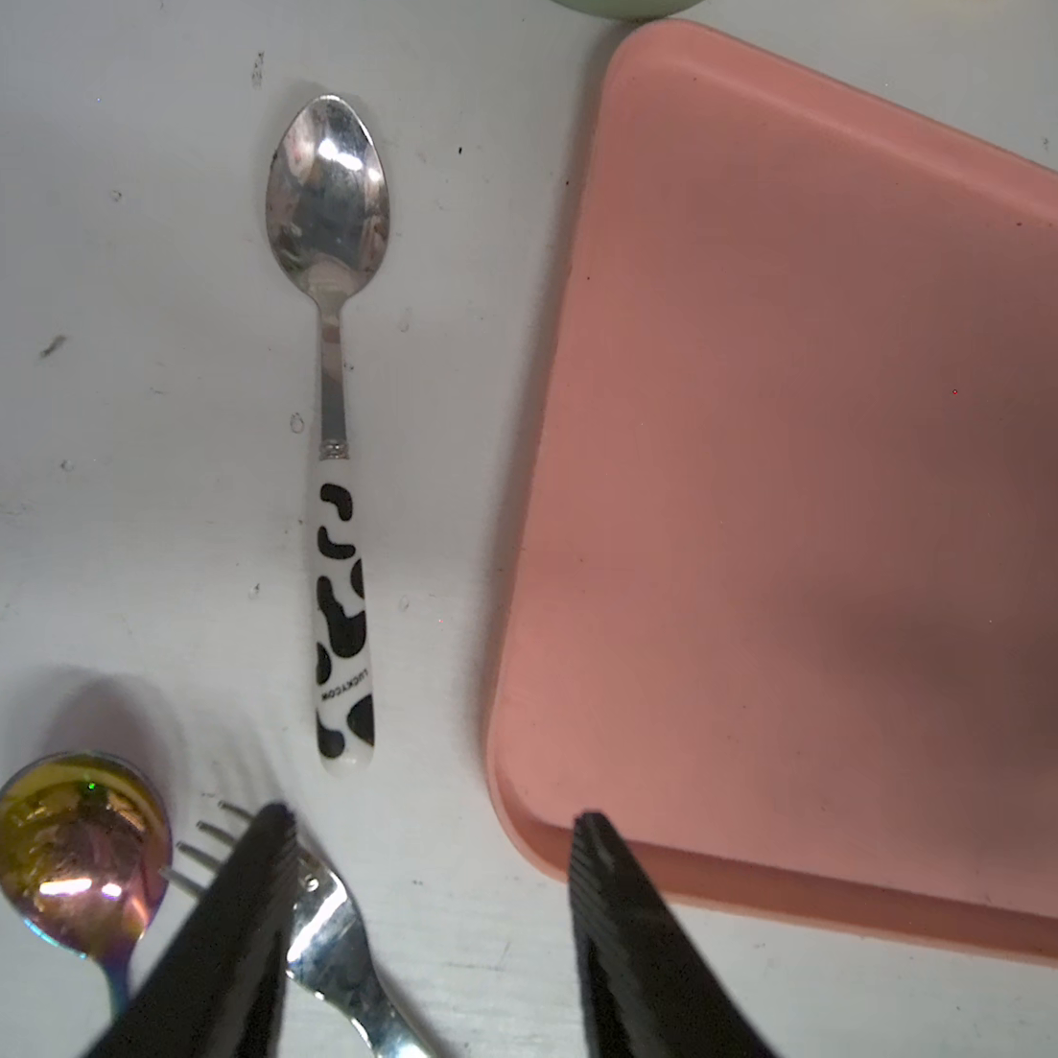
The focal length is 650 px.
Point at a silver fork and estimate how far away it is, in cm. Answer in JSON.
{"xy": [326, 955], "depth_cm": 17.5}
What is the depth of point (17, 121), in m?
0.190
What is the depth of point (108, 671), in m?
0.175
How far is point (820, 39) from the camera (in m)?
0.258
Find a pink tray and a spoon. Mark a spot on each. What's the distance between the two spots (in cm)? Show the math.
Pink tray: at (940, 640), depth ≈ 22.9 cm
Spoon: at (326, 188), depth ≈ 19.7 cm
Gap in the image plane ≈ 25.2 cm
Depth gap = 22.9 - 19.7 = 3.2 cm
Total distance = sqrt(gap in the image plane^2 + depth gap^2) = sqrt(25.2^2 + 3.2^2) = 25.4 cm
